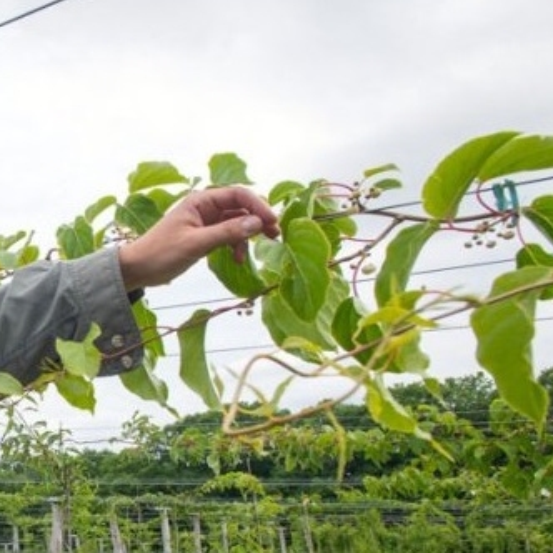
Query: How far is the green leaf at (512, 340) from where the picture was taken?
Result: Close to 1.24 metres.
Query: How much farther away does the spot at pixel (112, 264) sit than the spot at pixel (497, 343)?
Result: The gap is 0.39 metres.
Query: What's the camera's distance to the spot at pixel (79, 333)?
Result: Its depth is about 1.66 metres.
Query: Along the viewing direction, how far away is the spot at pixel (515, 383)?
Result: I'd say 1.27 metres.
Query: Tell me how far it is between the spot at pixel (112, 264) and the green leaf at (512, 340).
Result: Roughly 0.53 metres.
